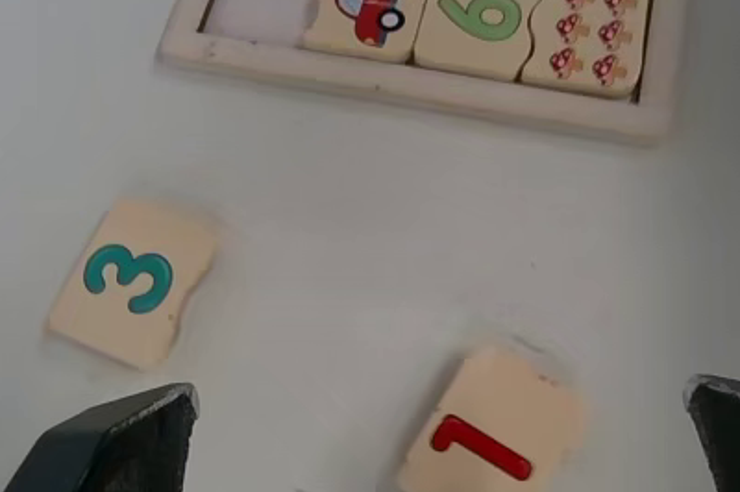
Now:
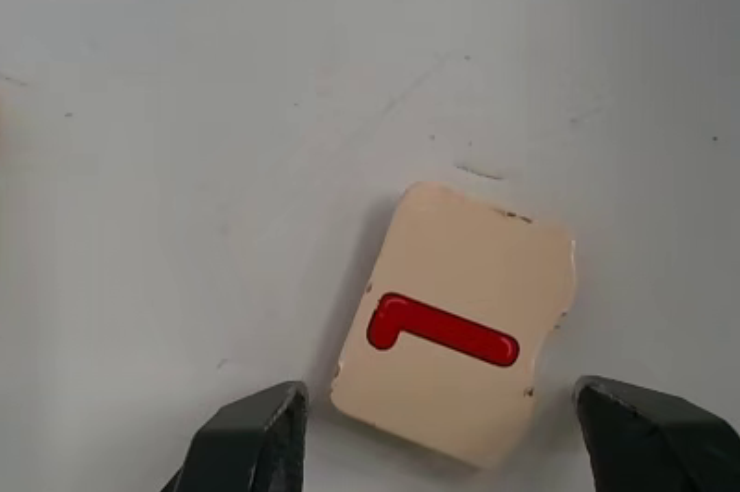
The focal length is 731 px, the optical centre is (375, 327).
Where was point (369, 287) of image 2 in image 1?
[437, 408]
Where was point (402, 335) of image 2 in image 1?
[453, 444]
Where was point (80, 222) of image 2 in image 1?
[255, 328]
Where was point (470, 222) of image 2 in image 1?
[515, 378]
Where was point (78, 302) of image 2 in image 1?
[243, 379]
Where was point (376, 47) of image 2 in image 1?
[473, 249]
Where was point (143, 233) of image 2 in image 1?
[295, 343]
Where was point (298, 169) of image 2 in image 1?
[406, 320]
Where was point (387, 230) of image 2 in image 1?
[458, 372]
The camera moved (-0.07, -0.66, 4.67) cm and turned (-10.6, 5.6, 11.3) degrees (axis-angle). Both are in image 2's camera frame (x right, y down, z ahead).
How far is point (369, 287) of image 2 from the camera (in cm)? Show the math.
Match in image 1: (437, 408)
Lens distortion: small
With the camera's turn undone = (437, 408) rotated by (10.6, -5.6, -11.3) degrees = (367, 266)
Shift in y = 266 - 287 = -21 px
Pixels from centre = 266 - 327 = -61 px
Depth = (focal length * move down - pixels from centre * move ahead) / shift = (731 * (-0.66) - (-61) * 4.67) / (-21) = (-482.46 - (-284.87)) / (-21) = -197.59 / (-21) = 9.4 cm
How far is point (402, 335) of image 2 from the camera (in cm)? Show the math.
Match in image 1: (453, 444)
Lens distortion: small
With the camera's turn undone = (453, 444) rotated by (10.6, -5.6, -11.3) degrees = (389, 298)
Shift in y = 298 - 335 = -37 px
Pixels from centre = 298 - 327 = -29 px
Depth = (focal length * move down - pixels from centre * move ahead) / shift = (731 * (-0.66) - (-29) * 4.67) / (-37) = (-482.46 - (-135.43)) / (-37) = -347.03 / (-37) = 9.4 cm
